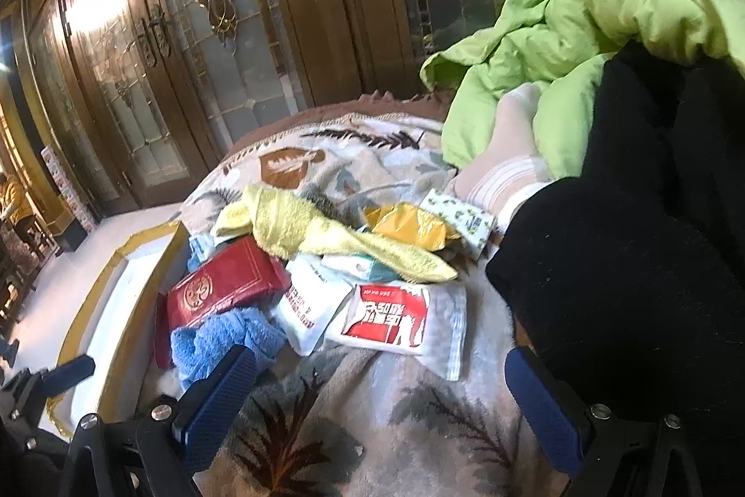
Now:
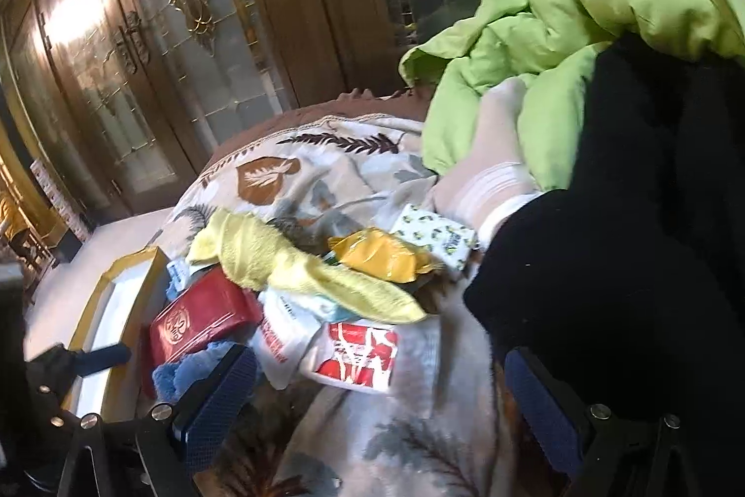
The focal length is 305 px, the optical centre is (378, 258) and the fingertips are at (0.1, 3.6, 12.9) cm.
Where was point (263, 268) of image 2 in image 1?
[296, 234]
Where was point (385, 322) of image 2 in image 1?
[419, 280]
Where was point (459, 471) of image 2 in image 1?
[486, 435]
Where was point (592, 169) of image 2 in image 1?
[601, 161]
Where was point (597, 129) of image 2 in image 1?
[605, 128]
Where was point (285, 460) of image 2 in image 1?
[305, 427]
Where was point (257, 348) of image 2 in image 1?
[281, 316]
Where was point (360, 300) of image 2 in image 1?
[395, 259]
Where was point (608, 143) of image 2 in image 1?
[615, 139]
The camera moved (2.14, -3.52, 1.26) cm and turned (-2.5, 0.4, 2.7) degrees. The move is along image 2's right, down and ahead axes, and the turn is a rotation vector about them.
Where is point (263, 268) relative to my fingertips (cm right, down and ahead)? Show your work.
Match in image 1: (296, 234)
Lens distortion: small
Corrected for the turn = (296, 234) rotated by (2.5, -0.4, -2.7) degrees = (292, 224)
Disparity in y = 224 − 268 = -44 px
Pixels from centre = 224 − 258 = -34 px
Depth = (focal length × move down − pixels from centre × move ahead) ÷ disparity = (305 × (-3.52) − (-34) × 1.26) ÷ (-44) = (-1073.6 − (-42.84)) ÷ (-44) = -1030.76 ÷ (-44) = 23.4 cm
Right of the camera ≈ -9.4 cm
Down from the camera ≈ 0.8 cm
Offset = (right, down, depth) − fingertips = (-9.4, 0.8, 23.4) − (0.1, 3.6, 12.9) = (-9.5, -2.8, 10.5) cm
If I closed now, would that point be between the fingertips? no
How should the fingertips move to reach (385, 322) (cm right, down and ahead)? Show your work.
Match in image 1: (419, 280)
Lens distortion: small
Corrected for the turn = (419, 280) rotated by (2.5, -0.4, -2.7) degrees = (417, 265)
Disparity in y = 265 − 322 = -57 px
Pixels from centre = 265 − 258 = 7 px
Depth = (focal length × move down − pixels from centre × move ahead) ÷ disparity = (305 × (-3.52) − 7 × 1.26) ÷ (-57) = (-1073.6 − 8.82) ÷ (-57) = -1082.42 ÷ (-57) = 19.0 cm
Right of the camera = (x − centre x) × depth ÷ focal length = (385 − 378) × 19.0 ÷ 305 = 0.4 cm
Down from the camera = (y − centre y) × depth ÷ focal length = (322 − 258) × 19.0 ÷ 305 = 4.0 cm
Offset = (right, down, depth) − fingertips = (0.4, 4.0, 19.0) − (0.1, 3.6, 12.9) = (0.3, 0.4, 6.1) cm
If I closed now, would that point be between the fingertips? no
